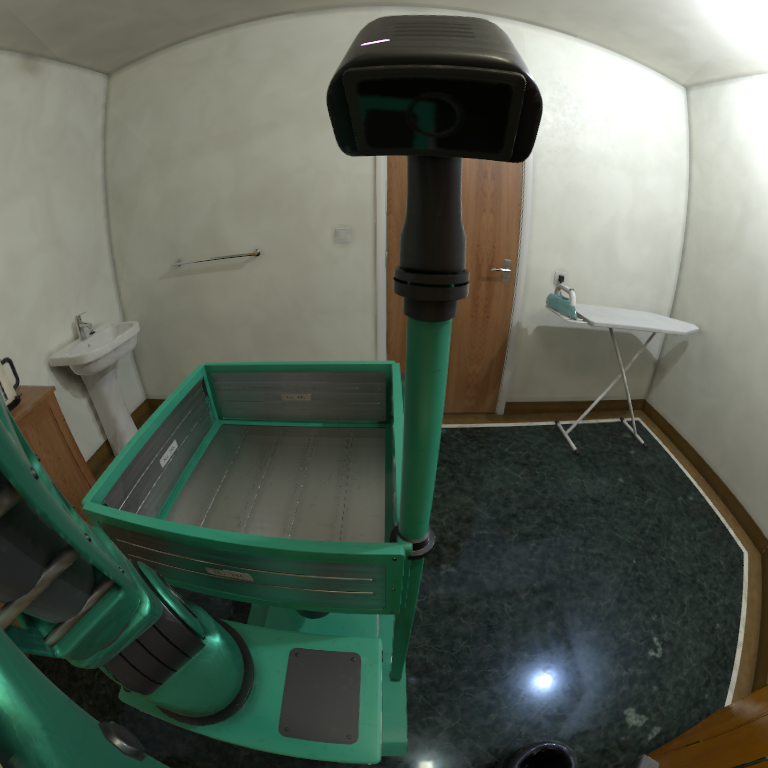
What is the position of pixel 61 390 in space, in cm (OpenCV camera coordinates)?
(-194.7, 3.9, 141.5)

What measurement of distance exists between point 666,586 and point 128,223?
12.214 ft

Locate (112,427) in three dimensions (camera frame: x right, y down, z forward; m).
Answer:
(-1.762, 0.282, 1.721)

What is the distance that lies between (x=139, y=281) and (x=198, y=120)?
3.780 feet

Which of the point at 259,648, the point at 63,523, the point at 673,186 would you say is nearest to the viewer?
the point at 63,523

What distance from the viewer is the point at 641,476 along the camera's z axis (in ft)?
5.494

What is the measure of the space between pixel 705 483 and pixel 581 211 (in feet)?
6.506

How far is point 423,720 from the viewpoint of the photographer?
2.371ft

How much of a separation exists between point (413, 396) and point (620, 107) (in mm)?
2546

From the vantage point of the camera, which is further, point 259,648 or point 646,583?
point 646,583

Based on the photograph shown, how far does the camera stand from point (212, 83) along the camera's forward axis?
1298mm

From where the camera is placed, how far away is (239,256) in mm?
1779

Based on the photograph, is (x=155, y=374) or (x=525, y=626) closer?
(x=525, y=626)

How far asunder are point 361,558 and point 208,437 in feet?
1.850

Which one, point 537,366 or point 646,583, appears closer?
point 646,583

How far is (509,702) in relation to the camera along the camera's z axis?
2.447 feet

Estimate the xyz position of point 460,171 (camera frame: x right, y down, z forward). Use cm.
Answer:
(4.6, -12.7, 17.4)

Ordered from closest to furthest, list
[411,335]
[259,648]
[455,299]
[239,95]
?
[455,299] < [411,335] < [259,648] < [239,95]

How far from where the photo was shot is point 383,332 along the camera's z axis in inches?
81.64

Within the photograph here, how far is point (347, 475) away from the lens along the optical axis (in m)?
0.641

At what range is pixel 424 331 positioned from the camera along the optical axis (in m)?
0.226

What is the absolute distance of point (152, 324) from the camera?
2039 mm

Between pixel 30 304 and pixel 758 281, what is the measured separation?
4154mm
